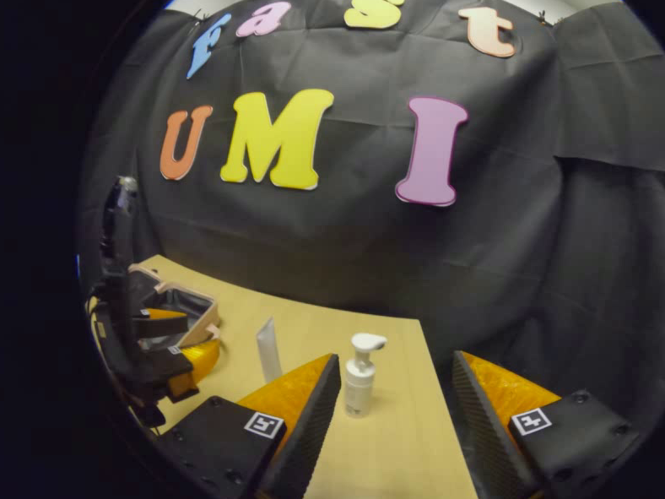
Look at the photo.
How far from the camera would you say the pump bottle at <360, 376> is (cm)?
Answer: approximately 38.6cm
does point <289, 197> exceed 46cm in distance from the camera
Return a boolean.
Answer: true
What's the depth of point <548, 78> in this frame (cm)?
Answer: approximately 54.7cm
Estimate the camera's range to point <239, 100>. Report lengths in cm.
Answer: approximately 73.9cm
